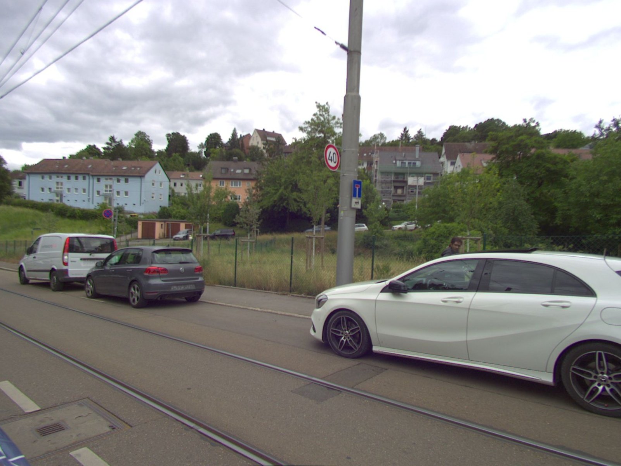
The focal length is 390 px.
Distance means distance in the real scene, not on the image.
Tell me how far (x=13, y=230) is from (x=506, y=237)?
7144 centimetres

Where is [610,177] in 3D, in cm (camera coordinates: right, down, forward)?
(2826, -513, 3803)

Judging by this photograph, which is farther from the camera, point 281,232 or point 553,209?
point 281,232

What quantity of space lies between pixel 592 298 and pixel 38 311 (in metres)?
10.1

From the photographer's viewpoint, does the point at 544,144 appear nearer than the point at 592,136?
Yes

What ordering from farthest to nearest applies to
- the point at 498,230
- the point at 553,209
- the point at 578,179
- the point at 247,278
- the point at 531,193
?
the point at 553,209, the point at 531,193, the point at 578,179, the point at 498,230, the point at 247,278

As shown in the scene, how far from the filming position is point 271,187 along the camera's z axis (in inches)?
2145

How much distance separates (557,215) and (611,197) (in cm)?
796

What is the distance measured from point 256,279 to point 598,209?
38116mm

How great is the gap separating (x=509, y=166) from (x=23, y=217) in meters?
81.1

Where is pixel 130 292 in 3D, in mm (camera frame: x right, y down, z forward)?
(-4310, 1374, 9058)

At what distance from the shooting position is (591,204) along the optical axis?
3894 centimetres

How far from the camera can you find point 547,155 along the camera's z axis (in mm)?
41584

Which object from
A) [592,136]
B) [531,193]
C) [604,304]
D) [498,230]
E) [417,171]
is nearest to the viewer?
[604,304]

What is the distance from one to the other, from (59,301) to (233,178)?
227 ft

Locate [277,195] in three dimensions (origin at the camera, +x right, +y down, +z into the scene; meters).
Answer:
(-4.48, -4.97, 52.07)

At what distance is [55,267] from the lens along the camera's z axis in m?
12.0

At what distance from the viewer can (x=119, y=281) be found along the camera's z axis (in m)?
9.27

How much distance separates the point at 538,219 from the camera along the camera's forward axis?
44253mm

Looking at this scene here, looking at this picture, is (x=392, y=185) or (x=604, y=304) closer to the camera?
(x=604, y=304)

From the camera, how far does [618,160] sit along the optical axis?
37.7 m

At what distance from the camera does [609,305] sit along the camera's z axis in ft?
11.7

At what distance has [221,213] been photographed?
16.7m
